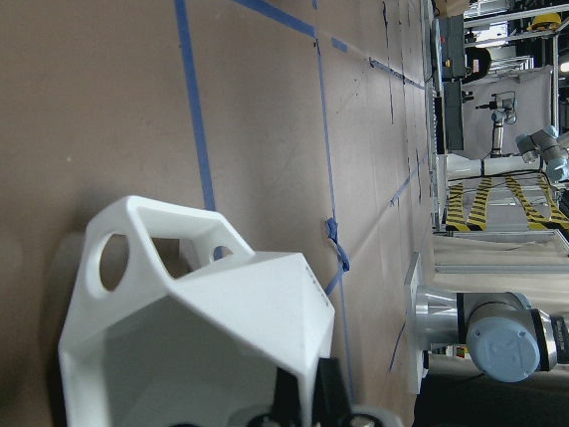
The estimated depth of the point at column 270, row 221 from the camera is 317 mm.
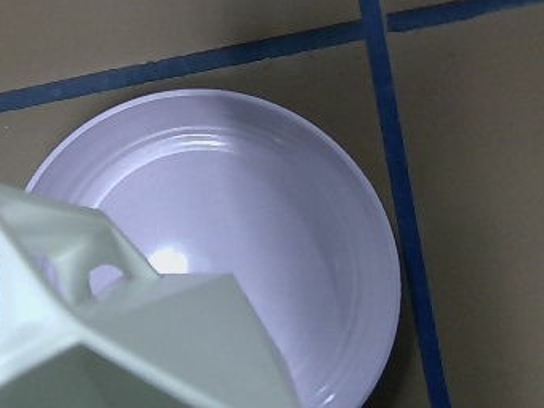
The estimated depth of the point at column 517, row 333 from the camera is 396 mm.
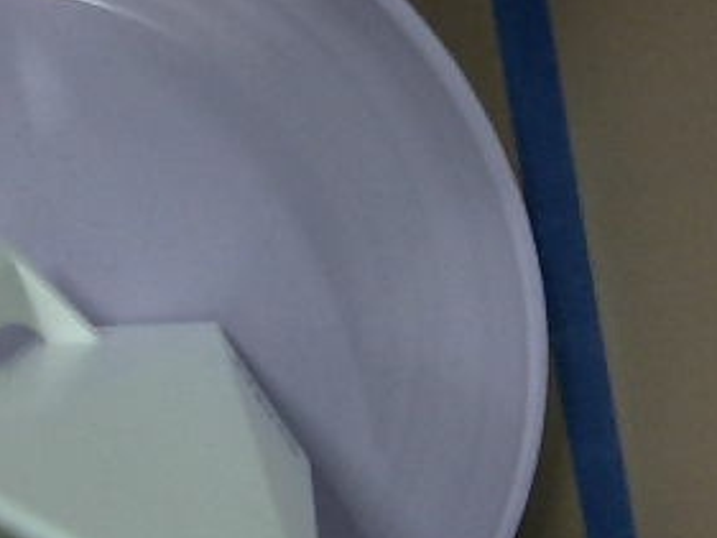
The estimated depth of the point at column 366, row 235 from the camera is 224 mm.
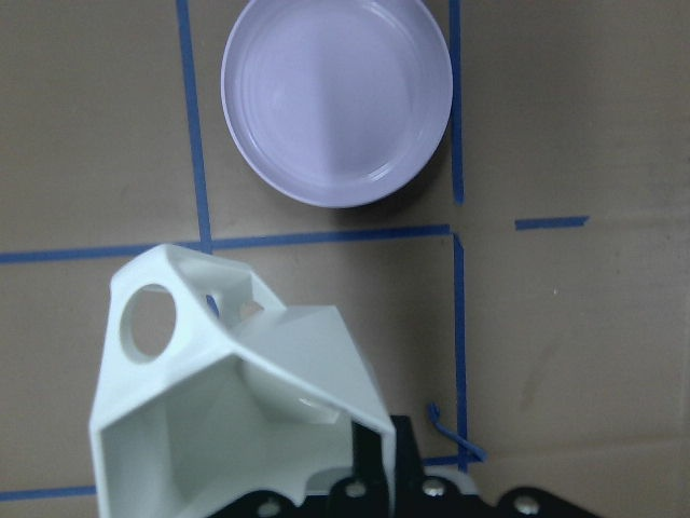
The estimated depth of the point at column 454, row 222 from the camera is 481 mm.
